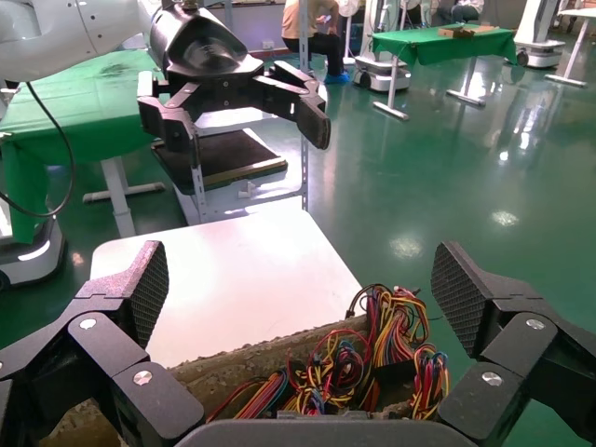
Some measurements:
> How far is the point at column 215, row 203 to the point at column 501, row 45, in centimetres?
256.8 centimetres
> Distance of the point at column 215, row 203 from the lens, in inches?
68.9 inches
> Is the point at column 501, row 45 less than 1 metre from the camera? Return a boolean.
false
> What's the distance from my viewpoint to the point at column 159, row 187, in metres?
2.515 metres
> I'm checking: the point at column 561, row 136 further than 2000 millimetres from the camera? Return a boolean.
true
